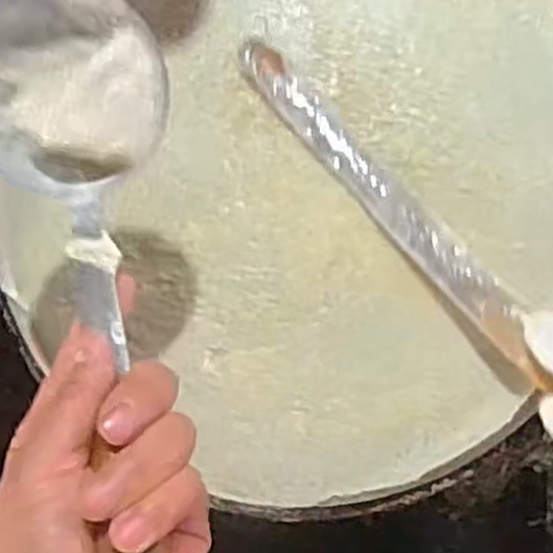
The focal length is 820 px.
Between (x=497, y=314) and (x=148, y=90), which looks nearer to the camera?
(x=148, y=90)

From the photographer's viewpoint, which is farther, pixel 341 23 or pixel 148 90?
pixel 341 23

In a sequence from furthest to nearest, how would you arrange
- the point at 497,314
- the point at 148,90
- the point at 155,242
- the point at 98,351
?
the point at 155,242
the point at 497,314
the point at 148,90
the point at 98,351

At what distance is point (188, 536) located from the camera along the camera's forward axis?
29.4 cm

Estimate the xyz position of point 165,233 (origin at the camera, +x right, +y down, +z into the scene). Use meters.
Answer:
(-0.067, -0.024, 0.504)

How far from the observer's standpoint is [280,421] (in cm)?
48.1

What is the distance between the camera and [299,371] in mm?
485

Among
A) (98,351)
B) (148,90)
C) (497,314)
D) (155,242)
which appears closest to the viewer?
(98,351)

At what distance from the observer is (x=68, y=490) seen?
0.276 metres

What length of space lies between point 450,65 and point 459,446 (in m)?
0.227

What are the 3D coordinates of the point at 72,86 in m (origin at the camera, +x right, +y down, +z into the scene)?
(-0.095, -0.087, 0.395)

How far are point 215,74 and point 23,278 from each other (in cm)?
17.6

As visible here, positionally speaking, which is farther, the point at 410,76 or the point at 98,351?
the point at 410,76

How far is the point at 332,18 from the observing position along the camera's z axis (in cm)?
51.9

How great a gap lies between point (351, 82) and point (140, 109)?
0.530 ft

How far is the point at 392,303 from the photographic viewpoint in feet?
1.583

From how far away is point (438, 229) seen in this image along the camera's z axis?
48.0 cm

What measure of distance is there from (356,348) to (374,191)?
92mm

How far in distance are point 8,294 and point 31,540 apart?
278 mm

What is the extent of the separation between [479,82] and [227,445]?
263 millimetres

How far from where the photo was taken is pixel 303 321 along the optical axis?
48.7 centimetres

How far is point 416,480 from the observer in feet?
1.532

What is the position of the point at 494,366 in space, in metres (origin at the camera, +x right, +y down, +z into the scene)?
(0.124, 0.052, 0.464)
